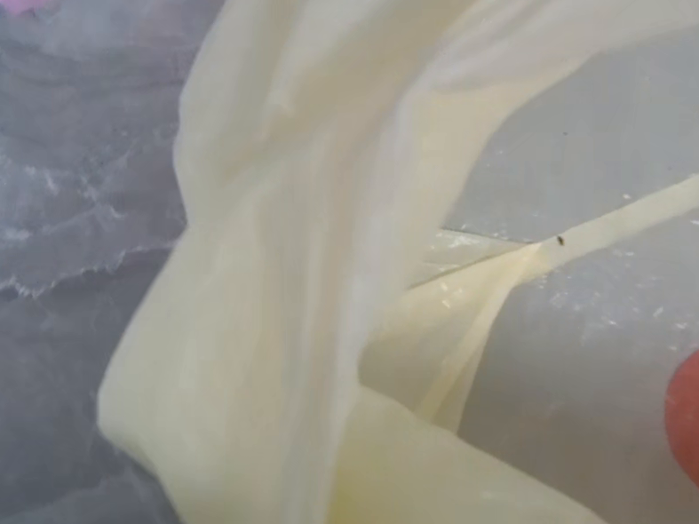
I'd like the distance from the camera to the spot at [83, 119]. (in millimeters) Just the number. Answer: 255
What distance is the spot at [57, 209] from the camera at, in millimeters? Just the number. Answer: 241
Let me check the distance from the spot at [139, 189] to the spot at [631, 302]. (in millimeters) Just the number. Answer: 185
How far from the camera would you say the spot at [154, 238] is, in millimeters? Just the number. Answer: 229
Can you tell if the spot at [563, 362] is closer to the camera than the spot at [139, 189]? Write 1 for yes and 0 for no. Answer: 1
